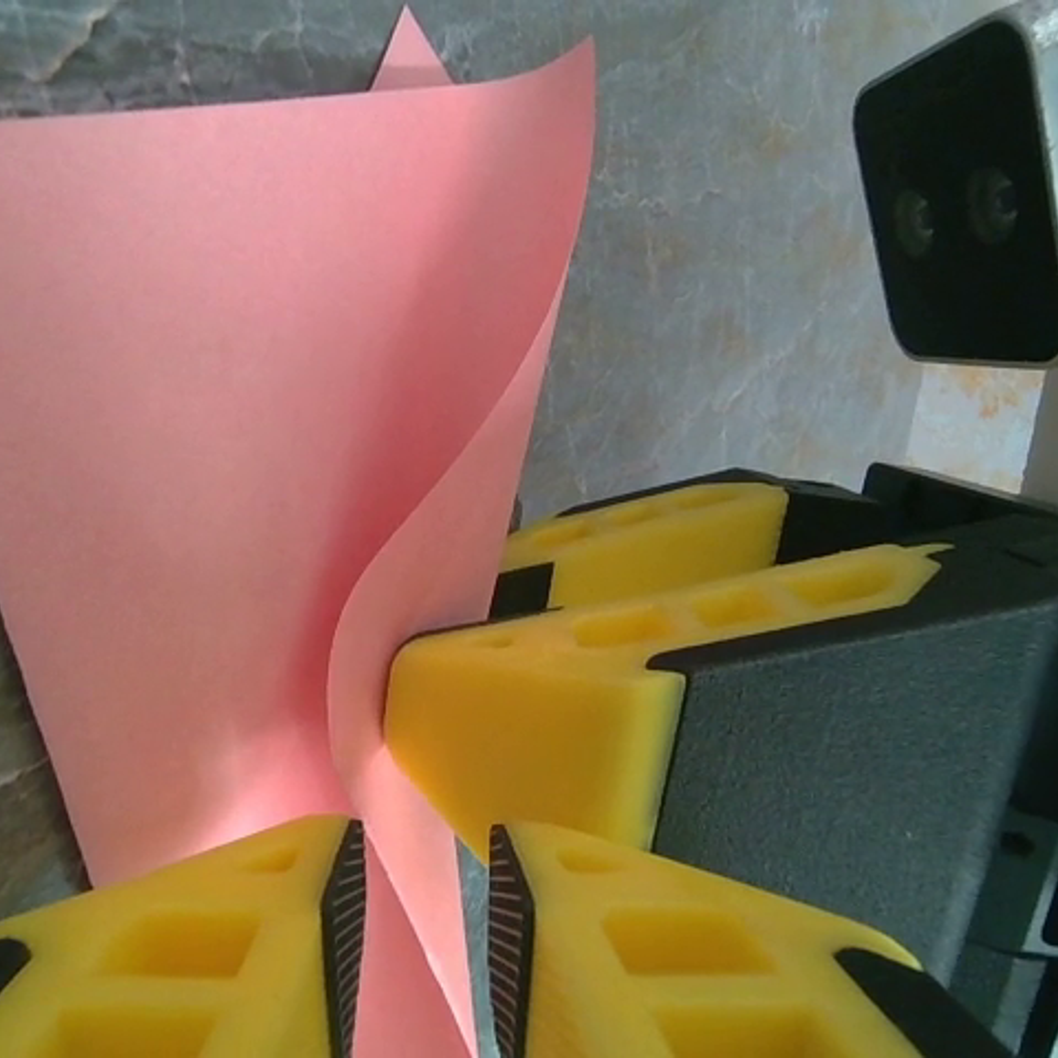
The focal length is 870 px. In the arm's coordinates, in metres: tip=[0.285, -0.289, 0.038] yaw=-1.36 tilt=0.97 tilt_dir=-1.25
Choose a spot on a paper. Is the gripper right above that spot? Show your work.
Paper: pixel (230, 342)
Spot straight below the gripper: (270, 777)
Gap right in the picture ~ 0.002 m
Gap up in the picture ~ 0.053 m
Picture right, in the arm's axes = (cos(yaw), sin(yaw)) = (cos(-1.36), sin(-1.36)) = (0.209, -0.978)
Picture up, in the arm's axes = (-sin(yaw), cos(yaw)) = (0.978, 0.209)
Move = gap right * picture right + gap up * picture up = 0.002 * (0.209, -0.978) + 0.053 * (0.978, 0.209) = (0.052, 0.009) m
New position = tip + move = (0.285, -0.289) + (0.052, 0.009) = (0.337, -0.280) m
Length of the move = sqrt(0.052**2 + 0.009**2) = 0.053 m
Lined up (within 0.02 m)? 0.053 >= 0.02, so no
